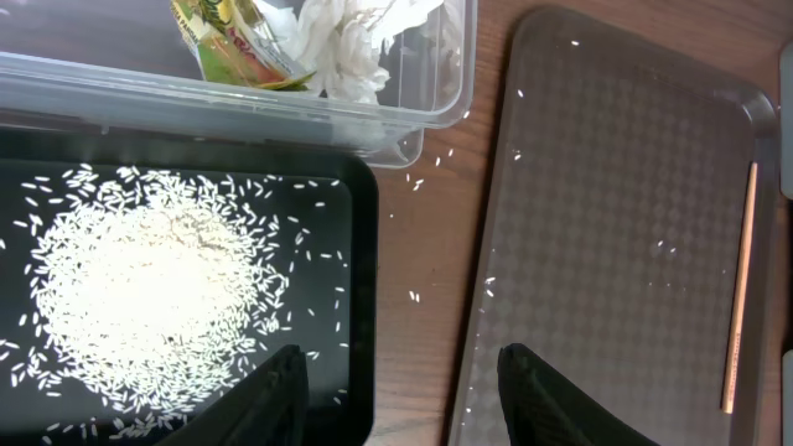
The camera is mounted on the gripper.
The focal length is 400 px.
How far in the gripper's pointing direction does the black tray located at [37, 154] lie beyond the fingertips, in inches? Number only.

6.2

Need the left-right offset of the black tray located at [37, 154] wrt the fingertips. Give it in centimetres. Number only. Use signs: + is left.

+21.2

